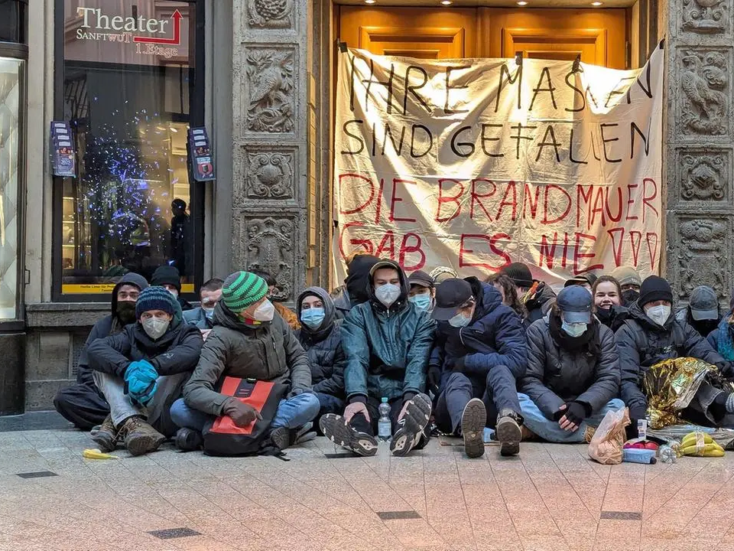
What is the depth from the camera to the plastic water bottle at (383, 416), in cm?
868.0
